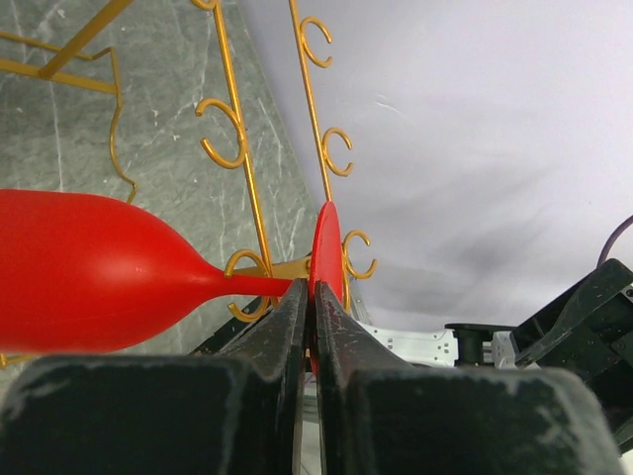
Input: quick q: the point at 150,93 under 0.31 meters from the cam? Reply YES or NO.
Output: NO.
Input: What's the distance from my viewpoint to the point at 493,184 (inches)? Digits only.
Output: 25.8
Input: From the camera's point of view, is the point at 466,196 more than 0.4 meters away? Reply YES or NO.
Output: YES.
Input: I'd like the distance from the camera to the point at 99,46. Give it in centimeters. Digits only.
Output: 49.2
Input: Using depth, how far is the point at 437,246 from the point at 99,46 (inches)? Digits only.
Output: 24.9
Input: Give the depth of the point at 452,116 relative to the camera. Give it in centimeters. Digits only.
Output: 64.6
